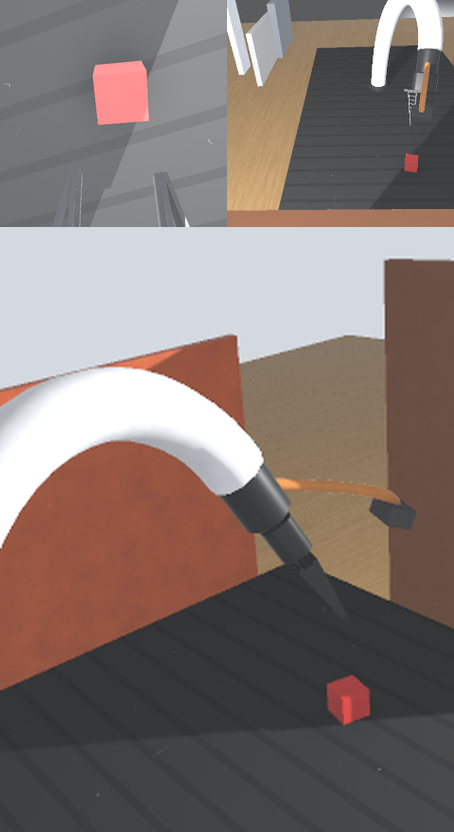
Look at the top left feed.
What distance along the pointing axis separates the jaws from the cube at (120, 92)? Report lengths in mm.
About 90 millimeters along the axis.
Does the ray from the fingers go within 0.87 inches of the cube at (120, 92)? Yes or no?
no
